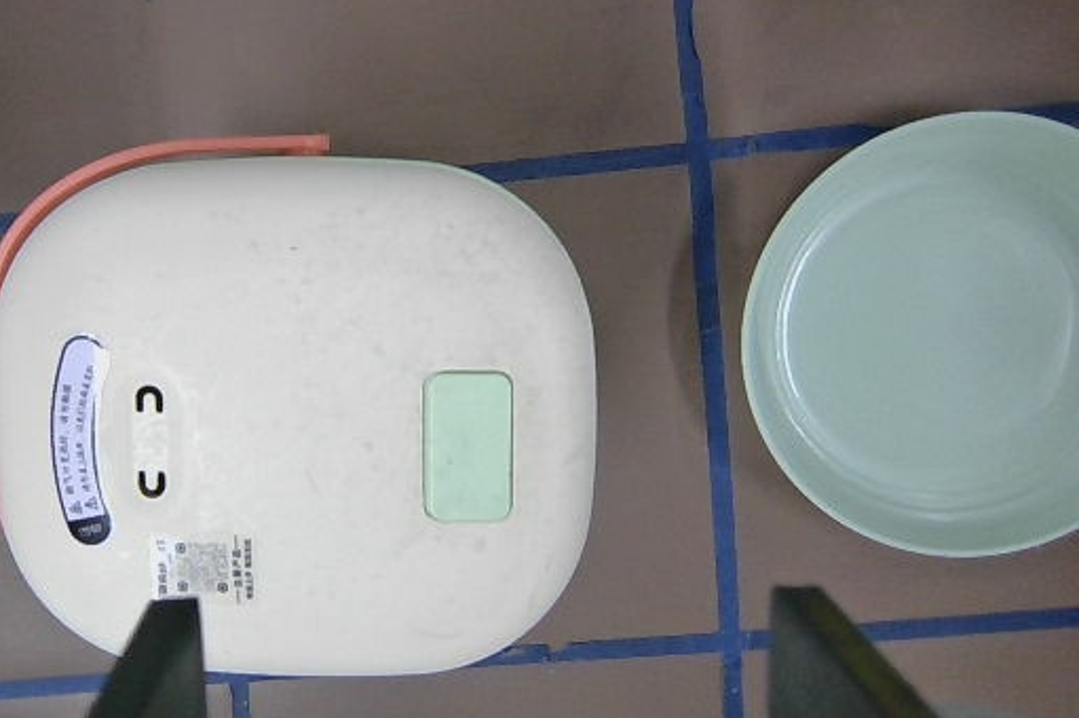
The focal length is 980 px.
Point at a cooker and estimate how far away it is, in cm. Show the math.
Position in the image: (300, 410)
Edges: (286, 138), (296, 674)
Apparent size = sqrt((296 - 286)**2 + (674 - 138)**2) = 536 px
Real size ~ 16.9 cm
Distance from the camera = focal length * real size / apparent size = 980 * 16.9 / 536 = 30.9 cm
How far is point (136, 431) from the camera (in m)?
0.29
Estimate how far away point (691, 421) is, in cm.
46.6
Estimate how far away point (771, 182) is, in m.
0.45
